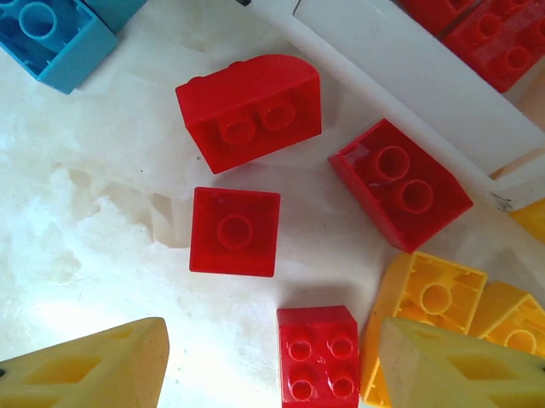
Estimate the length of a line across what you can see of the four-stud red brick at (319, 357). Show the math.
Actual span ≈ 3.1 cm
Edge pixels: (279, 360), (358, 356)
Span in pixels = √((358 − 279)² + (360 − 356)²) = 79 px
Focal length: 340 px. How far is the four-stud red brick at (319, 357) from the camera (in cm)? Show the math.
Depth = focal length × actual span / span in pixels = 340 × 3.1 / 79 = 13.3 cm
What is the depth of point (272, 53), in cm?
14.4
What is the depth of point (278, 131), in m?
0.131
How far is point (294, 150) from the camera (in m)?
0.147
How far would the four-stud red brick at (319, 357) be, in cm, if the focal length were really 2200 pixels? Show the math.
Depth = focal length × actual span / span in pixels = 2200 × 3.1 / 79 = 86.3 cm
